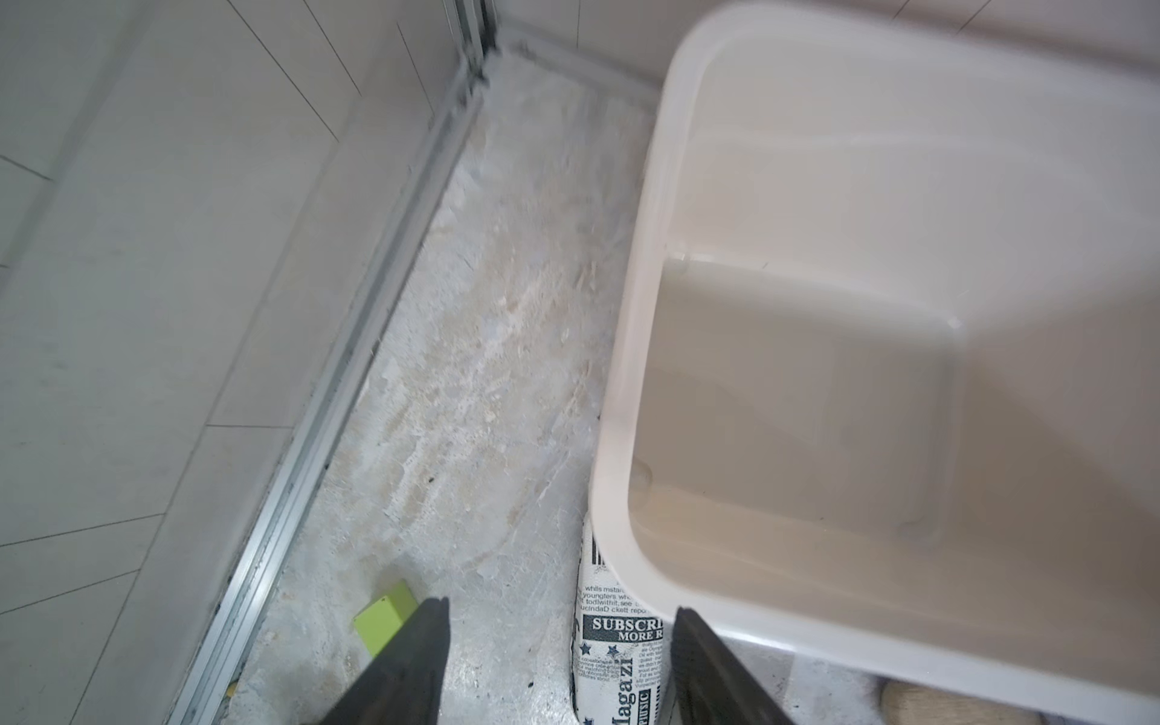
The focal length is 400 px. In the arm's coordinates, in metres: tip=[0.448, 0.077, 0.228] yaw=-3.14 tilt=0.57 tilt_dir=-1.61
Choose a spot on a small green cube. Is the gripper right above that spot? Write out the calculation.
Small green cube: pixel (384, 617)
Where the gripper would land: (556, 480)
Offset right in the image: about -0.118 m
Offset up in the image: about -0.084 m
Image right, in the arm's axes = (cos(yaw), sin(yaw)) = (cos(-3.14), sin(-3.14)) = (-1.000, -0.002)
Image up, in the arm's axes = (-sin(yaw), cos(yaw)) = (0.002, -1.000)
Move = offset right * image right + offset up * image up = -0.118 * (-1.000, -0.002) + (-0.084) * (0.002, -1.000) = (0.118, 0.084) m
New position = tip + move = (0.448, 0.077) + (0.118, 0.084) = (0.566, 0.161) m
Length of the move = sqrt(0.118^2 + 0.084^2) = 0.145 m
Lined up (within 0.02 m)? 0.145 >= 0.02, so no
